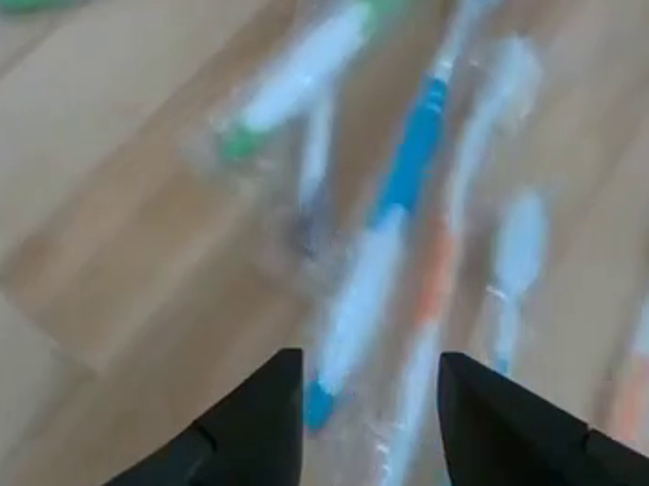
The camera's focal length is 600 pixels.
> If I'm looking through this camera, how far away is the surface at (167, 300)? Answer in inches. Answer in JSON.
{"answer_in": 7.0}
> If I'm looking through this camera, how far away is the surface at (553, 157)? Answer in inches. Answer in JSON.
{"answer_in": 8.3}
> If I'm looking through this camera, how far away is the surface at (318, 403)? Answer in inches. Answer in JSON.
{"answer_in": 6.8}
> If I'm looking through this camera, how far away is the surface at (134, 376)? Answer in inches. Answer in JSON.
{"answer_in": 6.7}
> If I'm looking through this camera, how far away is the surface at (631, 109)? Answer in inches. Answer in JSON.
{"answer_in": 8.8}
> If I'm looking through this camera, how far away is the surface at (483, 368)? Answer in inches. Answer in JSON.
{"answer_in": 3.8}
